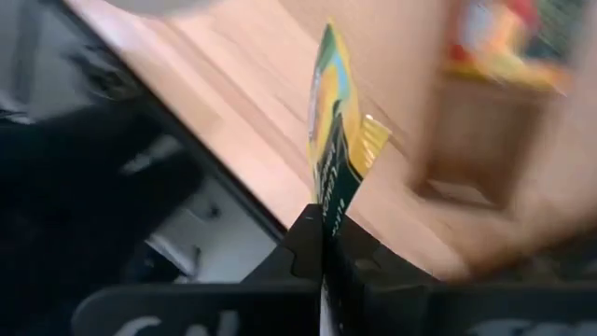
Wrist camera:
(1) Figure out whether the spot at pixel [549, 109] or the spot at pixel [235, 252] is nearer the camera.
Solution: The spot at pixel [549, 109].
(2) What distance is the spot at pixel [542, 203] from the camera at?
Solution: About 0.255 m.
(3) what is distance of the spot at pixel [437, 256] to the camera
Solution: About 0.313 m.
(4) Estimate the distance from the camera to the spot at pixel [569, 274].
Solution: About 0.228 m.
